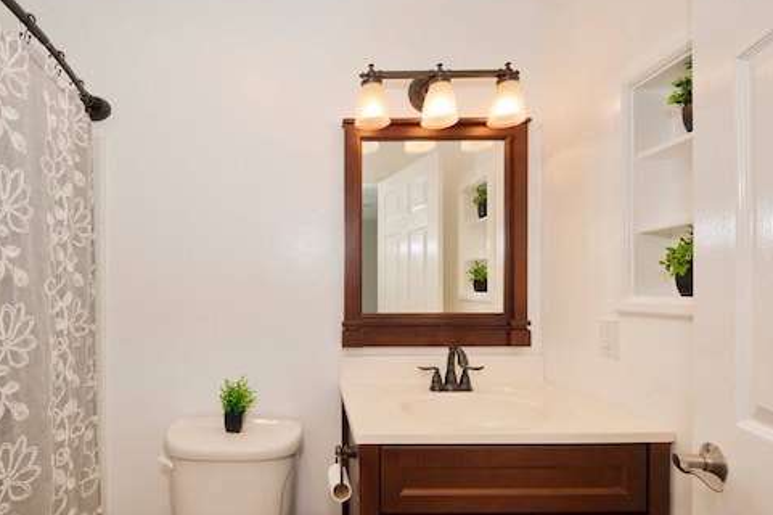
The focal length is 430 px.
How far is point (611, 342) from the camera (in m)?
1.20
